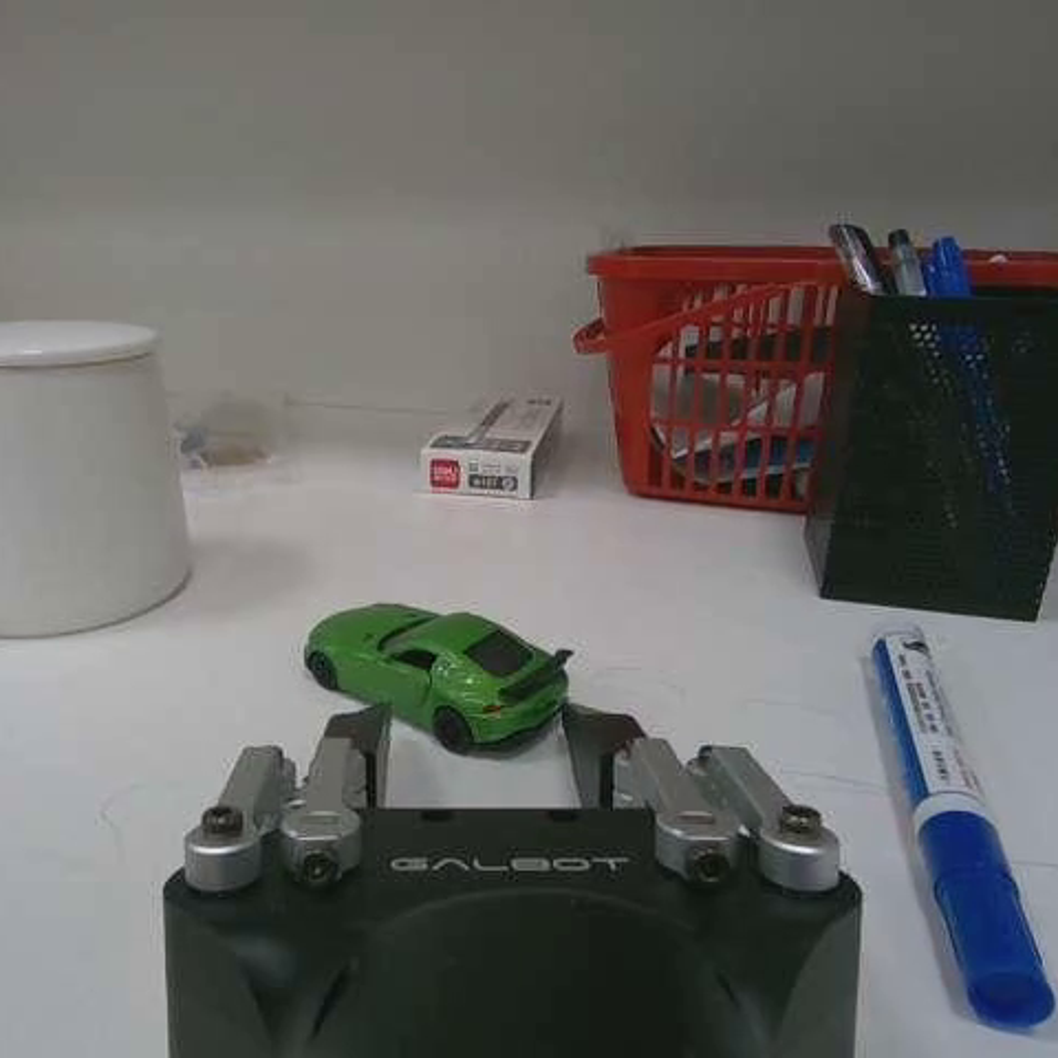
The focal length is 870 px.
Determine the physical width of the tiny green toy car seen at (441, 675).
3.5 cm
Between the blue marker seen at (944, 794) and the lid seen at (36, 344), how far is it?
27.7 cm
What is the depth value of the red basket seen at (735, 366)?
38.4 cm
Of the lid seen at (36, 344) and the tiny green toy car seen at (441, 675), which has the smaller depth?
the tiny green toy car
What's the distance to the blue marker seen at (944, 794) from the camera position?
18.6 cm
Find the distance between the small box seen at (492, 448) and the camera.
43.7 cm
